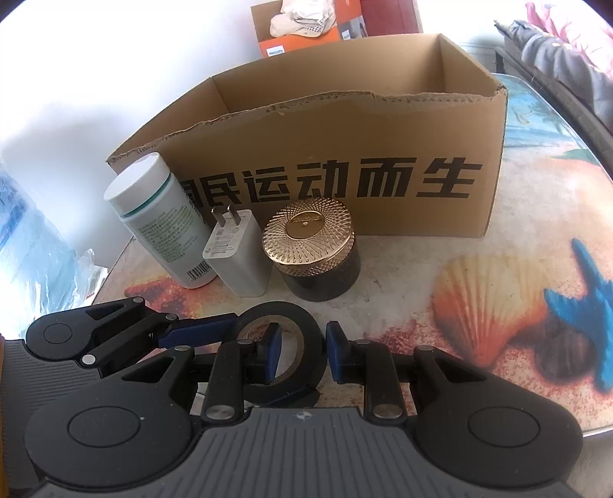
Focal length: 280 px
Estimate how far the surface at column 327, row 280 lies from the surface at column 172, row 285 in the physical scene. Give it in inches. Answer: 5.8 inches
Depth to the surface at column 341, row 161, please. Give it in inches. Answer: Its depth is about 6.1 inches.
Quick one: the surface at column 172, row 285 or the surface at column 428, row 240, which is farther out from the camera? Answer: The farther one is the surface at column 172, row 285.
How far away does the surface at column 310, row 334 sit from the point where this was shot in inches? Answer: Roughly 5.4 inches.
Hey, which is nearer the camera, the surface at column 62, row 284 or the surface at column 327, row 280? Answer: The surface at column 327, row 280 is in front.
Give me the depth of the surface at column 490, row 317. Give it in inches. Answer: Looks like 5.5 inches.
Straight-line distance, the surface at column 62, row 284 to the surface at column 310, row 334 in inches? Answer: Just about 21.4 inches.
